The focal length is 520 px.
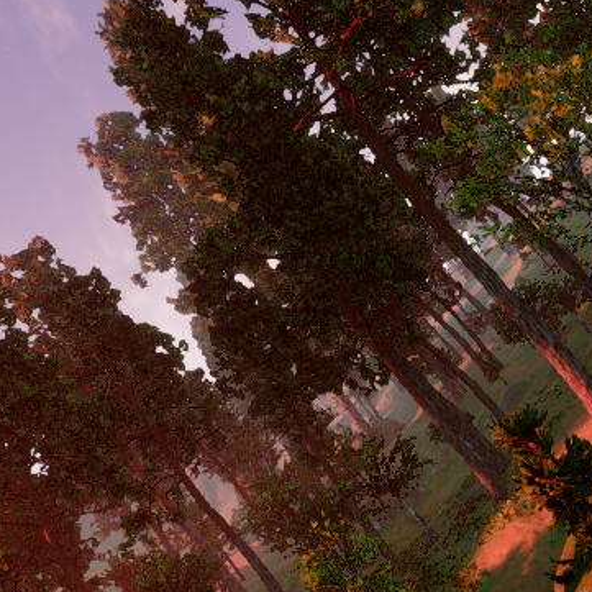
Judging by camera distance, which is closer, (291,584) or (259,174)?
(259,174)

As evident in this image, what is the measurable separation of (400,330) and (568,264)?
91.3 ft

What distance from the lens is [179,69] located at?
3491cm

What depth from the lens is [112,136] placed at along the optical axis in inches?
3064

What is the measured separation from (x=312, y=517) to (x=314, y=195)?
70.2 feet

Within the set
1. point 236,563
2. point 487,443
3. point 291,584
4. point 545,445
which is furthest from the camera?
point 236,563

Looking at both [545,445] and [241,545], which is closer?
[545,445]

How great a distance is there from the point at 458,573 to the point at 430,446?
27.3m

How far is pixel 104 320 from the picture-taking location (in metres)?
41.0

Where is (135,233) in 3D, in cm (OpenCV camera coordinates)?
(-2090, -801, 7470)

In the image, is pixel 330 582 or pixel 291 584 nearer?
pixel 330 582

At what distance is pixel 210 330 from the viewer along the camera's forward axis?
1559 inches

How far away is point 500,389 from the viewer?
44403 mm

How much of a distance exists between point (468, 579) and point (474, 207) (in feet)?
63.6

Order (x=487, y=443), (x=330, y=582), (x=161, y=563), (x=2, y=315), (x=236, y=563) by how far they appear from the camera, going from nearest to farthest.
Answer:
(x=330, y=582)
(x=487, y=443)
(x=161, y=563)
(x=2, y=315)
(x=236, y=563)

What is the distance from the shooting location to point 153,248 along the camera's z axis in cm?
7285

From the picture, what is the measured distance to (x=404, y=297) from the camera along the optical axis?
26.1m

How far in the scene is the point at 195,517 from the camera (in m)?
64.1

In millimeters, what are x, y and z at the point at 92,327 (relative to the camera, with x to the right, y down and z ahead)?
(-13813, 2350, 38670)

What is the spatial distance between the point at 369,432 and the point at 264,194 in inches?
1798

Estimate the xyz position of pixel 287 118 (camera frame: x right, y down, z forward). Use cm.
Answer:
(-24, -1034, 3219)

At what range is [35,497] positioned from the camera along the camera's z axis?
106ft

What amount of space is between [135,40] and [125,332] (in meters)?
19.7
